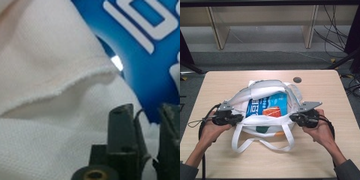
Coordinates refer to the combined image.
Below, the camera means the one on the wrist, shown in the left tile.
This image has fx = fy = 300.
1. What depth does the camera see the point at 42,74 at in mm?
126
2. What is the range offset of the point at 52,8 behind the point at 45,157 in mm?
40
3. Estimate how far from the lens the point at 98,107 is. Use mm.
109
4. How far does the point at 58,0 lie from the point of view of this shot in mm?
138
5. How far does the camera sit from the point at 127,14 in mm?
144
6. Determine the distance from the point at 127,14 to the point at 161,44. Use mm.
23
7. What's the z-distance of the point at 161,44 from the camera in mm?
136
